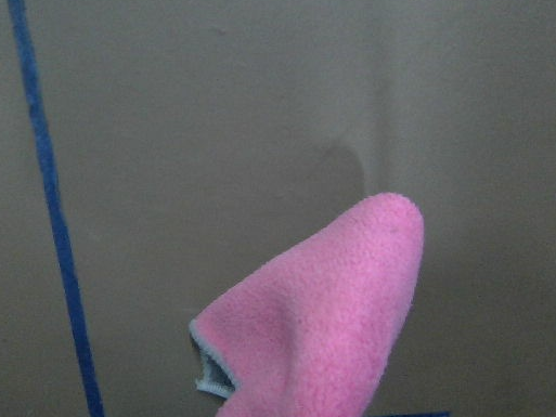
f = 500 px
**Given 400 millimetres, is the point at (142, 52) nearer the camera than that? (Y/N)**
Y.

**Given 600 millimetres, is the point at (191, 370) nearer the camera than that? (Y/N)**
Y.

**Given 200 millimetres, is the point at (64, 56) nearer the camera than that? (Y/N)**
N.

